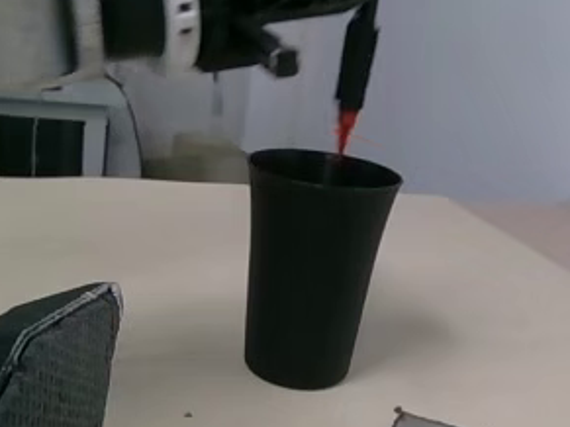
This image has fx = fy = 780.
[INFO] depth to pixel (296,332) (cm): 39.7
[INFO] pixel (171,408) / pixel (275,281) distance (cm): 8.1
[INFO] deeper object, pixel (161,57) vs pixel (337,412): pixel (337,412)
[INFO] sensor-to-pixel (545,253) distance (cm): 70.9
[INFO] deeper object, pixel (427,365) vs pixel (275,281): pixel (427,365)
